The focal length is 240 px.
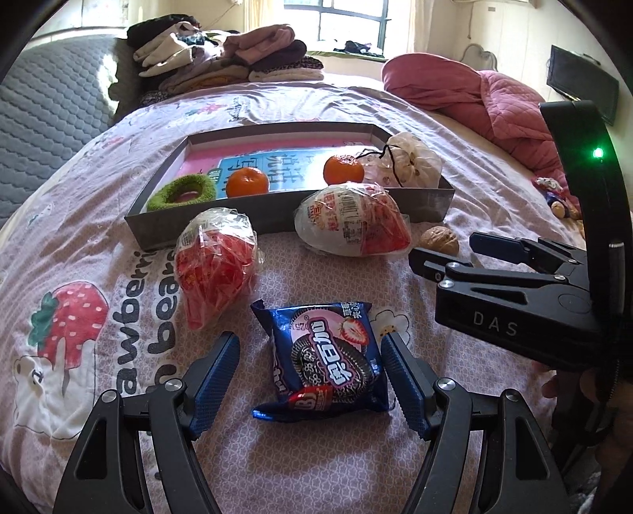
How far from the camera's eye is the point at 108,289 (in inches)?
5.67

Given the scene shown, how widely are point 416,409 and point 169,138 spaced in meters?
0.53

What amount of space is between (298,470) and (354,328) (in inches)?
3.08

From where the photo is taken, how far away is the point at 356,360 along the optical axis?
111 mm

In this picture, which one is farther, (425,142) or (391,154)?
(425,142)

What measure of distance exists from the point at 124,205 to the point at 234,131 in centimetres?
19.7

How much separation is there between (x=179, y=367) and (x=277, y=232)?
12.5 centimetres

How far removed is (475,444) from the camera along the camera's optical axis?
0.09m

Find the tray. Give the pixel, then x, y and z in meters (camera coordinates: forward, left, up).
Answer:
[276,208], at (0.180, 0.027, 0.048)

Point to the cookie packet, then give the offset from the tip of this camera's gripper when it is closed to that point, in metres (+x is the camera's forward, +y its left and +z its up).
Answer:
(323, 358), offset (-0.024, -0.005, -0.005)

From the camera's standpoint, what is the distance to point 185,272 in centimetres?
11.2

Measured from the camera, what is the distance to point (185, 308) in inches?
4.69

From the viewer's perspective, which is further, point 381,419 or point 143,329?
point 143,329

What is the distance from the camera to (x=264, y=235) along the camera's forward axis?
19.1cm

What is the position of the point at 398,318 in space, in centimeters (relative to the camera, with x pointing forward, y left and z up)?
(14.5, -5.4, -3.0)

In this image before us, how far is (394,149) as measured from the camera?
208 mm

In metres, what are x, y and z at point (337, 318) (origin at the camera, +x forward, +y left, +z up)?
(0.122, -0.013, -0.024)

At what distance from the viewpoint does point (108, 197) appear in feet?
0.76

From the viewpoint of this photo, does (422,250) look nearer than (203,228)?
No
